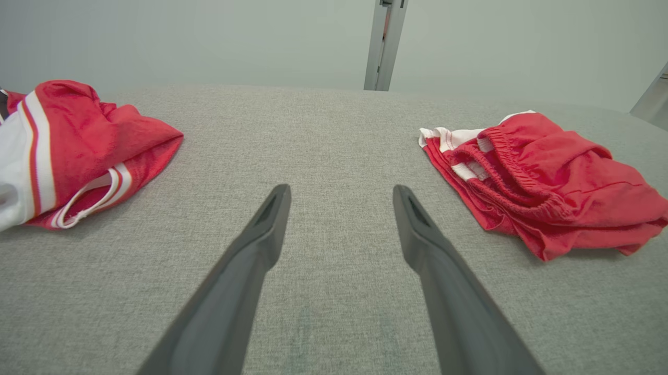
Tell me the distance from the viewpoint to the spot at pixel column 503, row 48. Answer in centimetres. Return JSON. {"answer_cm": 68.6}
Please report the distance between the lens and the spot at pixel column 507, row 289. Answer in centimetres. Return JSON. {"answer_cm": 17.3}
Find the distance between the spot at pixel column 119, row 197 and the camera. Answer in centimetres. Return JSON. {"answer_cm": 19.1}
Work out how far the spot at pixel column 579, row 50 is from the spot at pixel column 507, row 289. Answer in centimetres. Return JSON. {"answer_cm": 92.5}
How far into the scene is the spot at pixel column 197, row 161, counting from the camera (centimetres)? Return JSON. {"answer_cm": 23.9}
Where along the depth axis is the spot at pixel column 359, row 346, counting from the camera (centimetres)? Return JSON. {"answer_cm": 14.5}
Give the depth of the spot at pixel column 579, row 50 relative to the camera. Answer in centimetres. Return JSON. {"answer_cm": 70.9}
What's the depth to the spot at pixel column 501, row 163 (centimetres)? Return JSON. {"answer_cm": 22.4}
